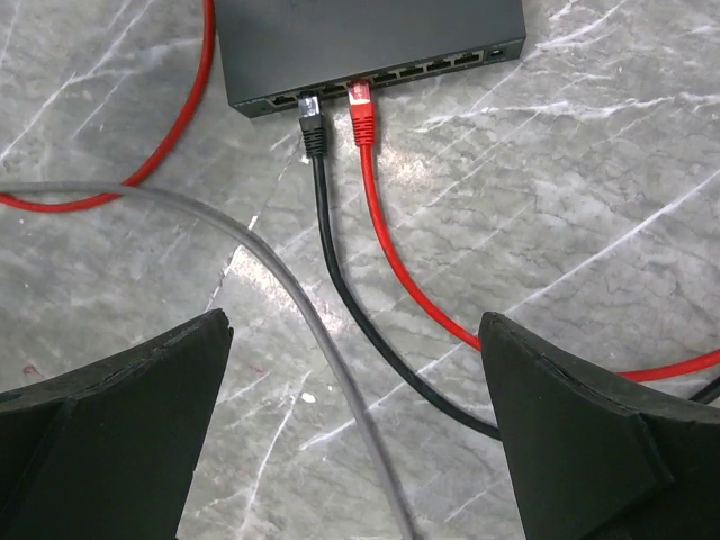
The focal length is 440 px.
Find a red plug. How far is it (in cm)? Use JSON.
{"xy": [361, 104], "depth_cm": 23.7}
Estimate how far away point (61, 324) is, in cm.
30.0
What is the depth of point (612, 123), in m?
0.23
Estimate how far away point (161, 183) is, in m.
0.28
